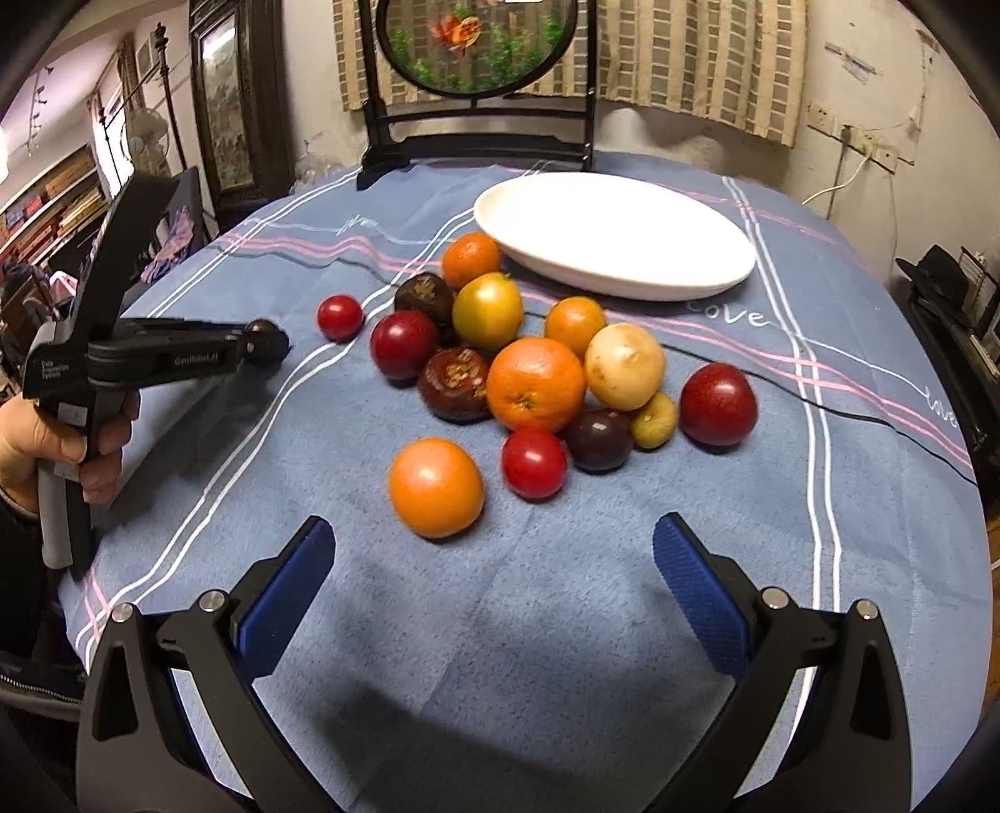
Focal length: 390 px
**Question:** The lone orange at (437, 486) — how wide is it in reality? Answer in a sentence.
**Answer:** The real-world width of the lone orange at (437, 486) is close to 0.036 meters.

**Question:** Find the depth of the white oval plate at (616, 234). Answer in a sentence.
**Answer:** The white oval plate at (616, 234) has a depth from the camera of 0.325 meters.

